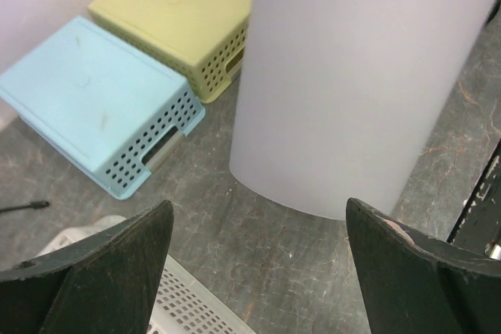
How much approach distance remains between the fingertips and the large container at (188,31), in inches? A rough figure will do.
Roughly 16 in ahead of the tips.
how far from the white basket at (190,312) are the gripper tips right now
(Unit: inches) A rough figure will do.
10 in away.
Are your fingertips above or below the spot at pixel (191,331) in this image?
In the image, the fingertips are above the spot at pixel (191,331).
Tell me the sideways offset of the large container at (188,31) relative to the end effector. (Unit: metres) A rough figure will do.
Maybe 0.12 m to the left.
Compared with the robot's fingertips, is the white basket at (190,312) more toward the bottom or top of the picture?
The white basket at (190,312) is closer to the bottom edge than the robot's fingertips.
